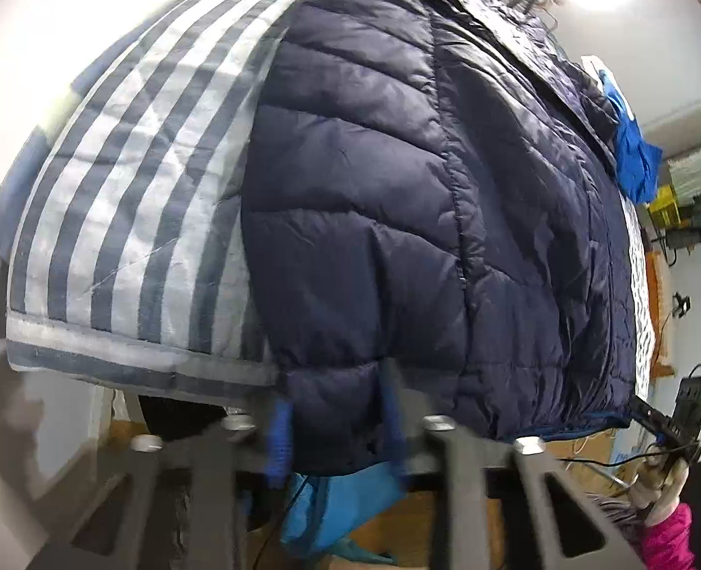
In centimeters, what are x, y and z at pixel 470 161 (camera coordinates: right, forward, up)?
(6.2, 14.2, 6.3)

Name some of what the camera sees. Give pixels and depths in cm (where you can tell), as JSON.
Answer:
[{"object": "blue-and-white striped quilt", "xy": [125, 231], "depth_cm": 9.8}, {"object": "navy quilted puffer jacket", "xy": [435, 220], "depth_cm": 12.6}, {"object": "pink sleeve", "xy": [670, 551]}]

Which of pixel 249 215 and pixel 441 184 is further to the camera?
pixel 441 184

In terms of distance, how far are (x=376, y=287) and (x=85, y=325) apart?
117 millimetres

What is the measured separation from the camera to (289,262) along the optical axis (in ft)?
0.335

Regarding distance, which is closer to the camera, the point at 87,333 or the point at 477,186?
the point at 87,333

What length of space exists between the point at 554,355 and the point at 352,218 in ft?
0.448

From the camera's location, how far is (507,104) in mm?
144

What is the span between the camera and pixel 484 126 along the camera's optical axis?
14.7 centimetres

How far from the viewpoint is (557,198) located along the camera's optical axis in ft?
0.474

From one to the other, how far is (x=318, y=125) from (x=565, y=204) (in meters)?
0.145

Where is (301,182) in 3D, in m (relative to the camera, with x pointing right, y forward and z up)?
(-0.017, 0.107, 0.037)

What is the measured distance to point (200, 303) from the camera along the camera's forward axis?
0.358ft

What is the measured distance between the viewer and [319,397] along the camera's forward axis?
0.093 m

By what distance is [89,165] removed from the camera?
0.307ft

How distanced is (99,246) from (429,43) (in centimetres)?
21.8

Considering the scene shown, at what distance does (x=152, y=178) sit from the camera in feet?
0.357
